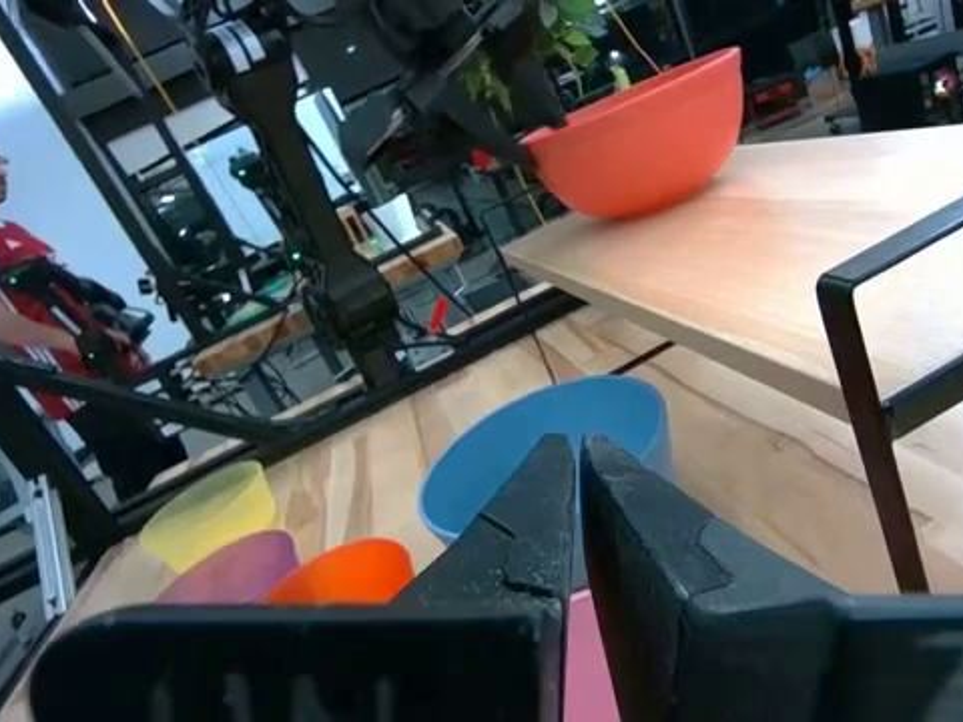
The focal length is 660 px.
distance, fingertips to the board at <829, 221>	21.3 centimeters.
